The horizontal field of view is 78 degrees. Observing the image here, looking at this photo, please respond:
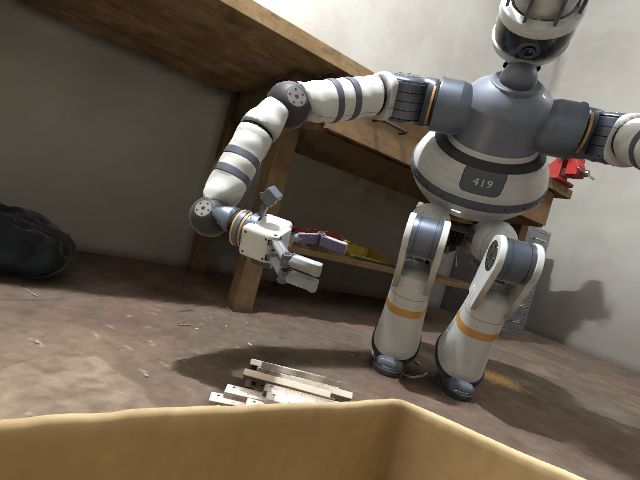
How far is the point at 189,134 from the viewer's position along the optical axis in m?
1.537

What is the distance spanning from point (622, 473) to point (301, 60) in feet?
3.812

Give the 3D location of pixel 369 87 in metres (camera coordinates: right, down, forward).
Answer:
(0.102, -0.313, 0.817)

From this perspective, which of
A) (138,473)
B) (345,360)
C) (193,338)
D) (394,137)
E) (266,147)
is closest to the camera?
(138,473)

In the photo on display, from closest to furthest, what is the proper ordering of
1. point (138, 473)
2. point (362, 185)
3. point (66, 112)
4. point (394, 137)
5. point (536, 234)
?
point (138, 473) < point (394, 137) < point (66, 112) < point (362, 185) < point (536, 234)

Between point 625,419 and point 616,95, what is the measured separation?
2115 mm

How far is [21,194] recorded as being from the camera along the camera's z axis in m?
1.291

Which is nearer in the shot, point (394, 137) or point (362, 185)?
point (394, 137)

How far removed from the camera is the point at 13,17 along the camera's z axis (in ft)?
3.954

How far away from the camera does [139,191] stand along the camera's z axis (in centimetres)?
147.8

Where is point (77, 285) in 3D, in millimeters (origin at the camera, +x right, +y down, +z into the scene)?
(-616, 116, 1011)

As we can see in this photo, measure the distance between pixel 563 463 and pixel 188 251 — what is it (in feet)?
4.493

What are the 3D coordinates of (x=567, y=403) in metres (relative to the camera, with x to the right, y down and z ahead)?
(0.714, 0.472, 1.147)

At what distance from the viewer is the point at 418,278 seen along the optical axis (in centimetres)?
88.8

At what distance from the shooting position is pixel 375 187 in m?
2.080

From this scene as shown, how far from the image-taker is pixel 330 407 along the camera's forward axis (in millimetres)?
235

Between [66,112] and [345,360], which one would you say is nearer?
[345,360]

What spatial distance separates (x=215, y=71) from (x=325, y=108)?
754 millimetres

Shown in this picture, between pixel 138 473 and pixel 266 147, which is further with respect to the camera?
pixel 266 147

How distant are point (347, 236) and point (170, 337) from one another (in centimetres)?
130.6

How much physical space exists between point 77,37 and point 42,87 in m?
0.200

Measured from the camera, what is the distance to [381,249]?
2.180 meters

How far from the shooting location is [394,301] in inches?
36.90
